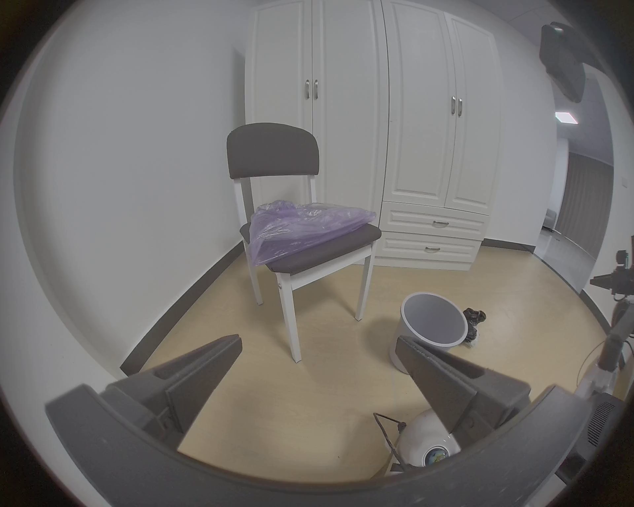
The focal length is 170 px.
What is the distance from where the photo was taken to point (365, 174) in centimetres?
86.3

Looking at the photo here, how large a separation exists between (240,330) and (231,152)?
713 mm

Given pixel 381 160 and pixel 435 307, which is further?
pixel 381 160

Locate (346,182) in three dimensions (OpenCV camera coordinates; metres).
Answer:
(0.168, -0.398, 0.903)

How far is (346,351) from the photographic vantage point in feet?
1.979

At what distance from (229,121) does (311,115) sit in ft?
2.098

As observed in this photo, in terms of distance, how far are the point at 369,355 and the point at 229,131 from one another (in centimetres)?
153.1

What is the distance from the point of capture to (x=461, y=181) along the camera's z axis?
76.9cm

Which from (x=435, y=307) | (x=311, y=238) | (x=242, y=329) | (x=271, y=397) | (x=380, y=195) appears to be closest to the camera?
(x=311, y=238)

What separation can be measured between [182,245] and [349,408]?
39.48 inches

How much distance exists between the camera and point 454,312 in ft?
1.531

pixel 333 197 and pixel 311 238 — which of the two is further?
pixel 333 197

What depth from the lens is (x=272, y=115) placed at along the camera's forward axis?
76.6cm

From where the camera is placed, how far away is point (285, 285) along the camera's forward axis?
39.7 centimetres

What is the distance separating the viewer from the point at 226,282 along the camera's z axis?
3.224 feet

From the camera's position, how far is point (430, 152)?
2.421 feet

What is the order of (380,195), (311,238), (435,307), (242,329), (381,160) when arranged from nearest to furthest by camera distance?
1. (311,238)
2. (435,307)
3. (242,329)
4. (381,160)
5. (380,195)

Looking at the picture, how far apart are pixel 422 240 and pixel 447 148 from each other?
570 millimetres

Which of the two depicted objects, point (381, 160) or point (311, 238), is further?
point (381, 160)

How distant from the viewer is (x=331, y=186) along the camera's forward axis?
0.925 m

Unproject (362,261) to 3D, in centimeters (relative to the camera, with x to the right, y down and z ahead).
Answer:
(31.0, 4.8, 114.5)

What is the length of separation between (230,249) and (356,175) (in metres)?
0.976

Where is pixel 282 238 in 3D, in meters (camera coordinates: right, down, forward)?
(-0.070, -0.032, 0.346)
